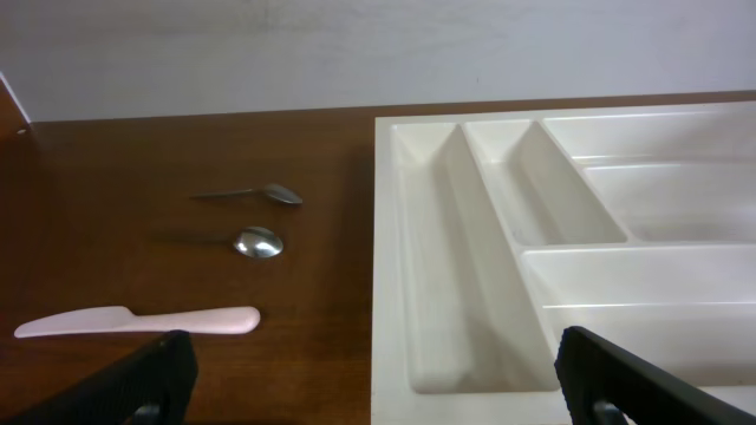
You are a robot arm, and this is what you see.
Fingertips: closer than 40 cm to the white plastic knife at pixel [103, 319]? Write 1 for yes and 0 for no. 1
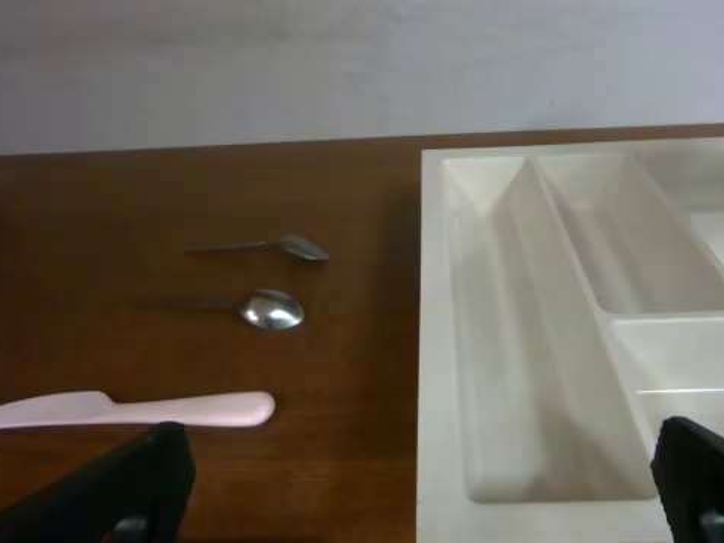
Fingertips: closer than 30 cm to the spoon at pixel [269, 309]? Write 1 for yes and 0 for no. 1
